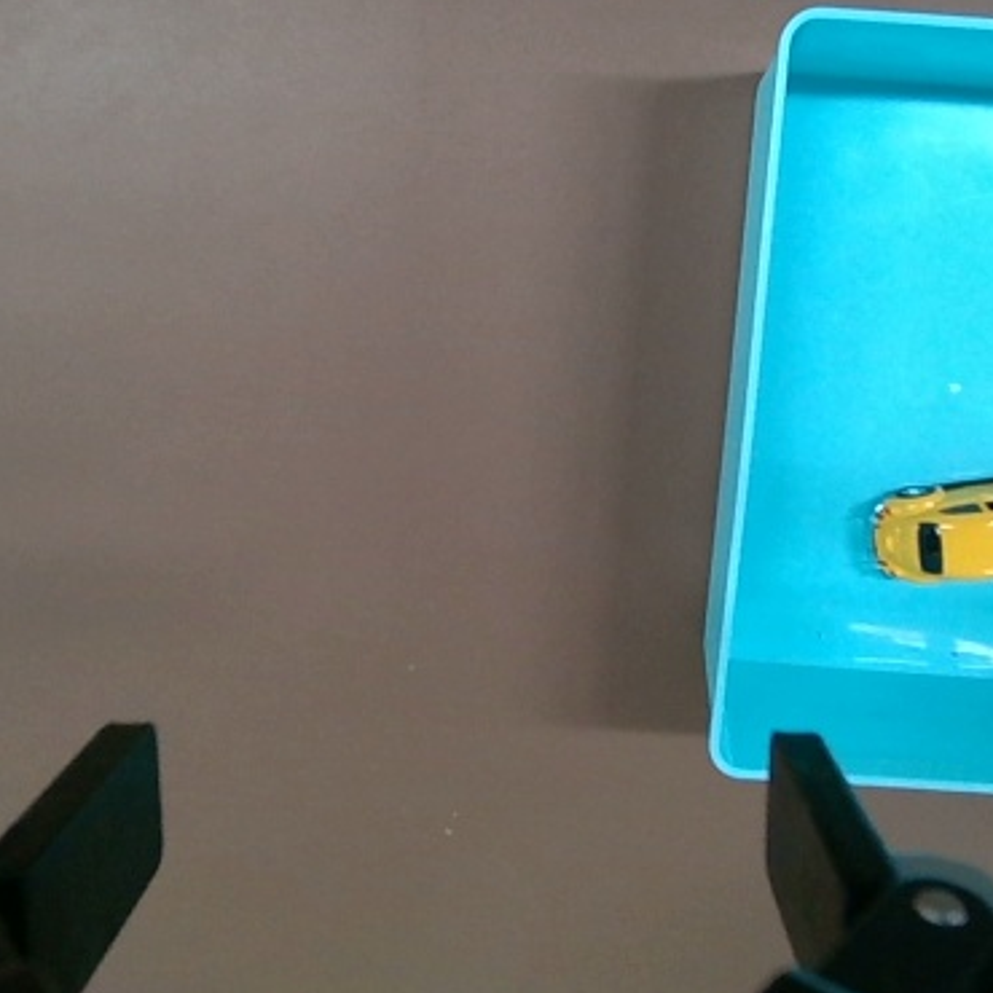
is the bin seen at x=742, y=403 left of the jaws
A) No
B) Yes
A
How big is the sideways gap from the hand to the car, and which way?
A) right: 22.3 cm
B) left: 22.3 cm
A
In the gripper frame, how far must I translate up or down so I'm aligned with the bin? Answer in centimetres.
up: 1.6 cm
Along the line the hand is pointing, how far ahead of the fingertips does the car lie?
A) 32.1 cm
B) 63.9 cm
A
